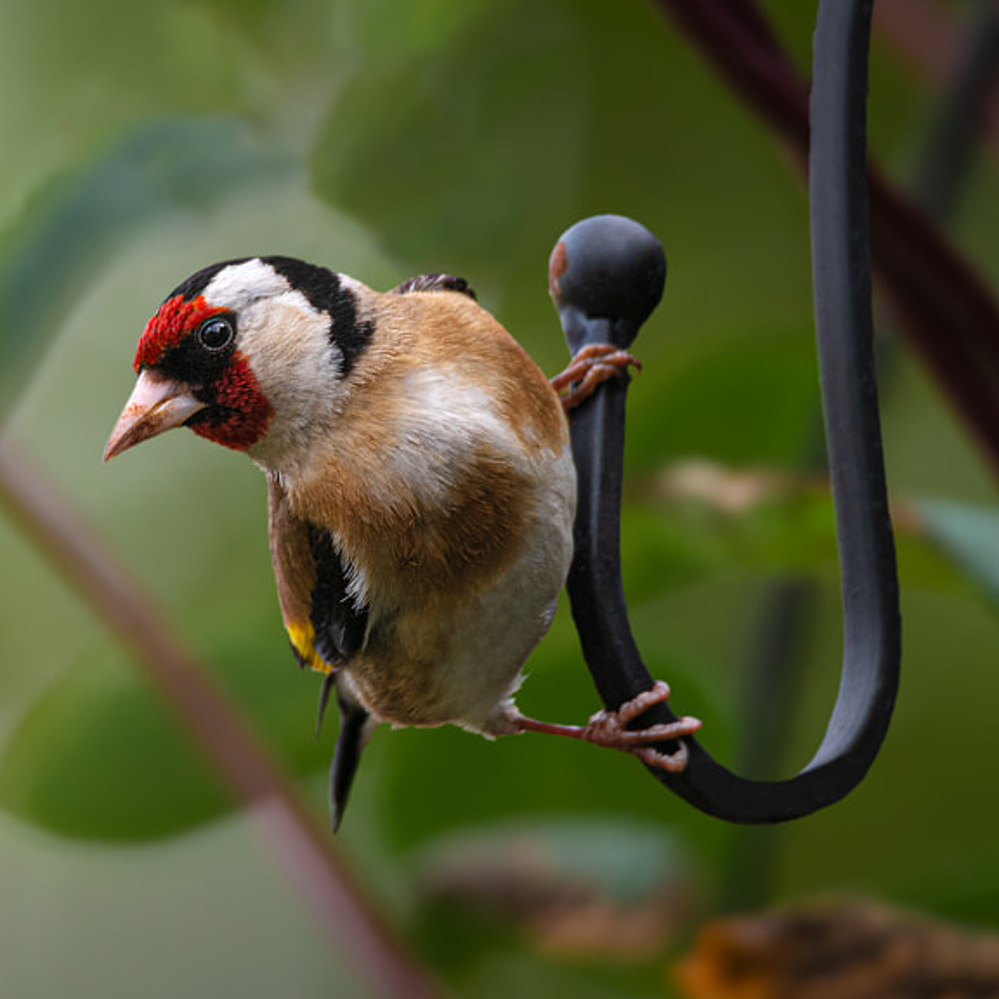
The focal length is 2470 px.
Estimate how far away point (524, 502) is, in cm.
24.4
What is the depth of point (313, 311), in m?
0.24
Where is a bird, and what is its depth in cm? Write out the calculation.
Location: (392, 486)
Opposite edges: (228, 262), (665, 769)
Size in the image = sqrt((665 - 228)^2 + (769 - 262)^2) = 669 px
Real size ≈ 6.7 cm
Depth = focal length * real size / size in the image = 2470 * 6.7 / 669 = 24.7 cm
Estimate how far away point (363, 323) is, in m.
0.25
